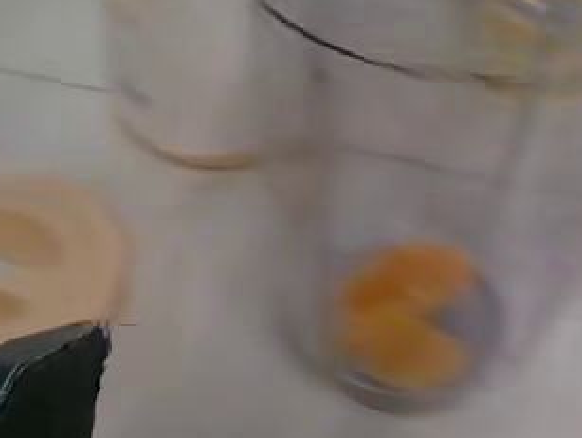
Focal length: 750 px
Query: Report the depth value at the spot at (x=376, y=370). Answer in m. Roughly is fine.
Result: 0.27 m
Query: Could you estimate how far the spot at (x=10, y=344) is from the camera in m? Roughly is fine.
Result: 0.08 m
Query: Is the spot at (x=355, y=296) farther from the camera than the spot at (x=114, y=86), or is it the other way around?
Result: the spot at (x=114, y=86)
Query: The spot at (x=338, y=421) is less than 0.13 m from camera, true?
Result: no
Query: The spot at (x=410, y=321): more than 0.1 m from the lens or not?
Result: yes
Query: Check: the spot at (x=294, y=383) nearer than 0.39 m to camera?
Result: yes
